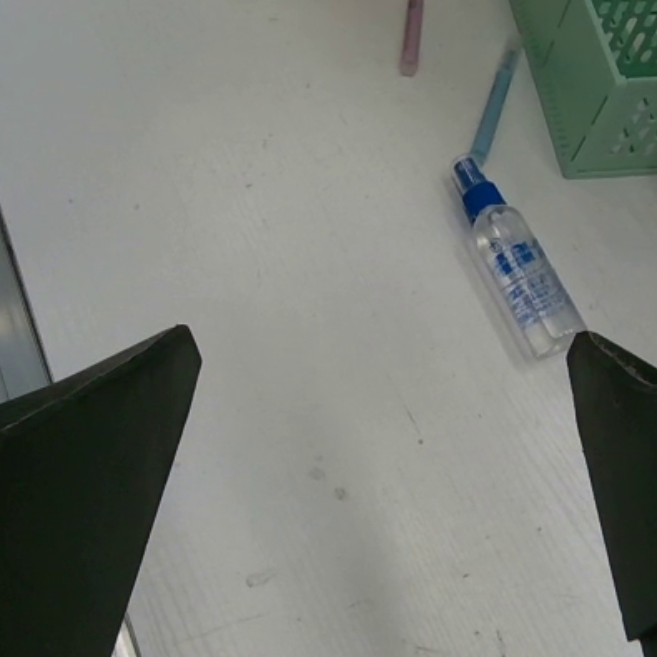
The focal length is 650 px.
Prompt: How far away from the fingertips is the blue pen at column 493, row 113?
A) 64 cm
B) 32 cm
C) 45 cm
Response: B)

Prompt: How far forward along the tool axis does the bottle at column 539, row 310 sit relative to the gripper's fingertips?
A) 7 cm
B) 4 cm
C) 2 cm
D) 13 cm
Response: D)

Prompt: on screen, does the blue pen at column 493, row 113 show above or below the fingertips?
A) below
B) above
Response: B)

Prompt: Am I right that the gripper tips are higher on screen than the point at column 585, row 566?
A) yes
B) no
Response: A)

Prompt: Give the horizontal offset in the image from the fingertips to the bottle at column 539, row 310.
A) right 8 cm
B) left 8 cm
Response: A)

